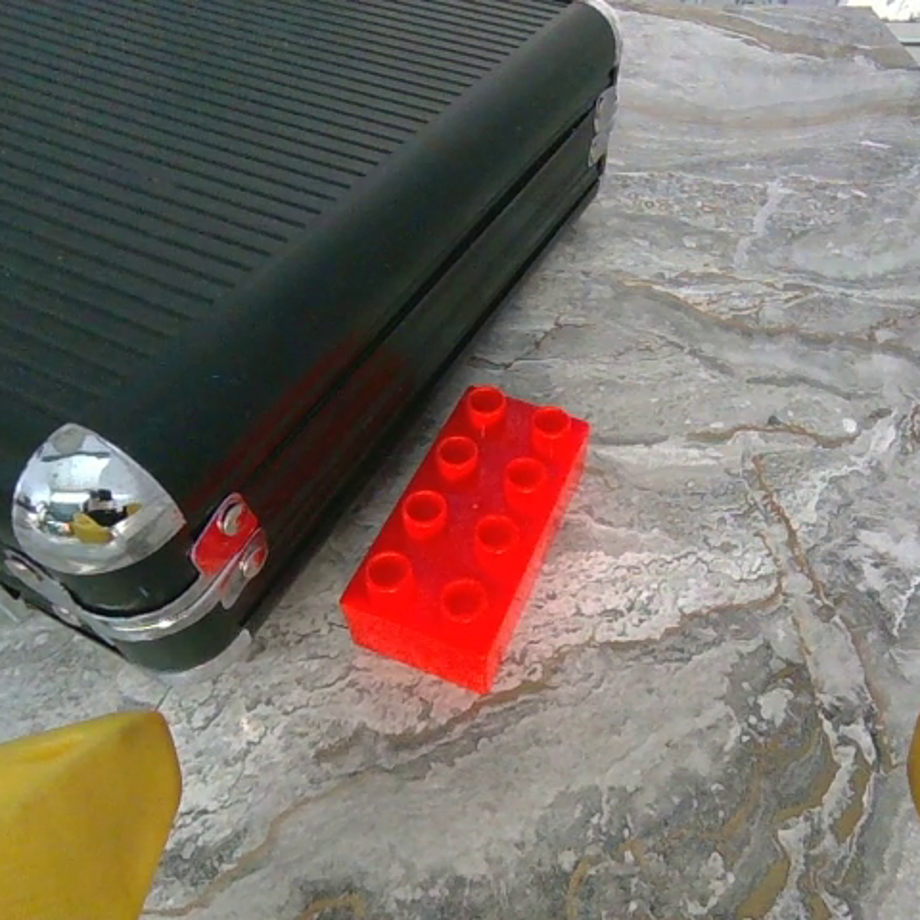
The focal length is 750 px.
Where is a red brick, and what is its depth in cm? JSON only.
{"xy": [472, 531], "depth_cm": 15.3}
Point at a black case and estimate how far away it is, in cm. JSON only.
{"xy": [211, 211], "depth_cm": 13.9}
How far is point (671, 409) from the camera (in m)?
0.206
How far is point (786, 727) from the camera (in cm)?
15.4
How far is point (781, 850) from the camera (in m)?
0.140
